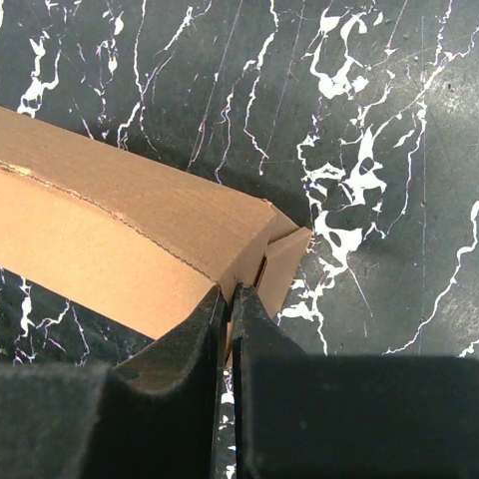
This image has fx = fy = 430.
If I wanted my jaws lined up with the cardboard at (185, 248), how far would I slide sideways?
0.5 in left
